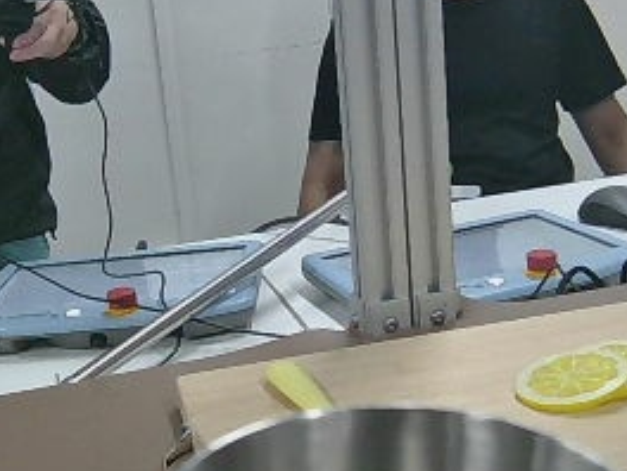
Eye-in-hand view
**Question:** Tell me if the surface at column 497, row 27 is farther away than the surface at column 229, row 281.
**Answer:** yes

**Question:** Does the surface at column 478, row 336 appear closer to the camera than the surface at column 483, row 117 in this picture?
**Answer:** yes

**Question:** Tell me how far into the scene the surface at column 219, row 3 sits, measured from the camera. (in metres) Digits only.
**Answer:** 2.57

**Question:** What is the distance between the surface at column 229, row 281 and the surface at column 219, row 3, measured point to point? (in metres) Digits only.
**Answer:** 1.64

